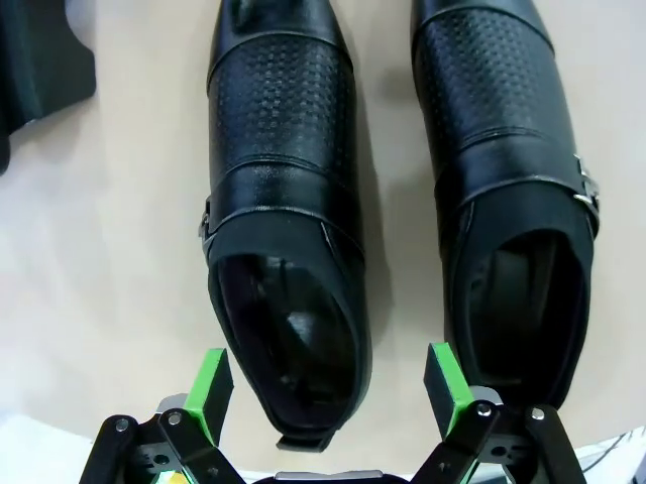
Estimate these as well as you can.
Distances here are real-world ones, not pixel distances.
Pixel [547, 190] lies at a distance from pixel [386, 88] of about 12 cm.
Pixel [279, 463] has a depth from the camera of 31 cm.
Pixel [496, 92] lies at roughly 13 cm from the camera.
Between pixel [61, 201] and pixel [386, 88], the lens is nearest to pixel [386, 88].
The camera's distance to pixel [466, 43] comes out to 14 cm.
The z-distance from the camera to pixel [547, 190] is 11 cm.
